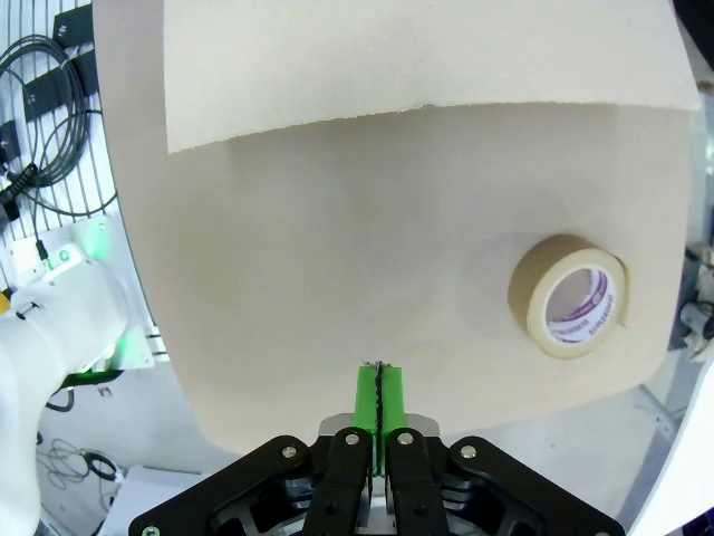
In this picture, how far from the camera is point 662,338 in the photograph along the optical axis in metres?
0.409

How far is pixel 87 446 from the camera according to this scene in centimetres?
148.0

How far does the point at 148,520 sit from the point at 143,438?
173.0cm

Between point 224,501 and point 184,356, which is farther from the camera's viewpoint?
point 184,356

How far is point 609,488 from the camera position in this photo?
1.760 meters

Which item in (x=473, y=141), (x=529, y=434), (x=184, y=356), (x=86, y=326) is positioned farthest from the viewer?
(x=529, y=434)

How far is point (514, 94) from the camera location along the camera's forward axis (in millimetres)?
191

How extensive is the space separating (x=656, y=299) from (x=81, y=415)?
1951 millimetres

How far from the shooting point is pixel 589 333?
0.351 meters

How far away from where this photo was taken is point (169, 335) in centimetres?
38.8

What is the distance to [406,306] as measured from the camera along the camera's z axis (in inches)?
15.09

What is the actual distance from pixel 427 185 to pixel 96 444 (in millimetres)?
1888

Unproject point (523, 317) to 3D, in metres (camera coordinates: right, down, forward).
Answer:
(0.151, 0.035, 0.347)

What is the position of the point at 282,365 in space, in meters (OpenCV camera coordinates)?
(-0.077, 0.089, 0.403)

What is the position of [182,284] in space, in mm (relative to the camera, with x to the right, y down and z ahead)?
(-170, 5, 369)

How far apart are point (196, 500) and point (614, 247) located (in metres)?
0.427

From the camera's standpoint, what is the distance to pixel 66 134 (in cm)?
42.5

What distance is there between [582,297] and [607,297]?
0.040m

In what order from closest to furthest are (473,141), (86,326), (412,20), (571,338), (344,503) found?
(344,503)
(412,20)
(473,141)
(571,338)
(86,326)

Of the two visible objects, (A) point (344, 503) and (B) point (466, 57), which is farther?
(B) point (466, 57)

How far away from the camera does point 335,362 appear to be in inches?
15.87

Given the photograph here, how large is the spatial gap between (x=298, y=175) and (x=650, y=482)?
2.728 metres

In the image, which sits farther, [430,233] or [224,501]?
[430,233]
